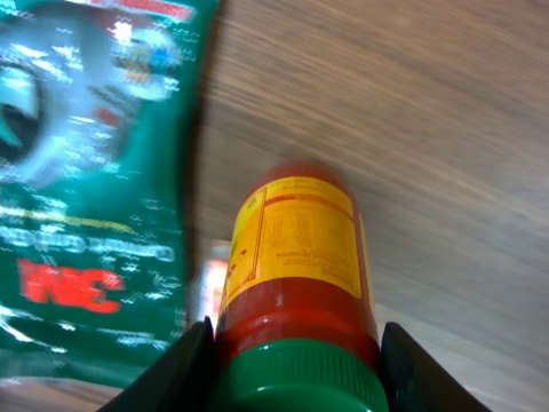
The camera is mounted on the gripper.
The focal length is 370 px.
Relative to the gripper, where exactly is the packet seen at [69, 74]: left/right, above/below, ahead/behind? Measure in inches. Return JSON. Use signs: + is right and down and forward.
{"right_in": -4.3, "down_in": -2.2, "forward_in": 4.4}
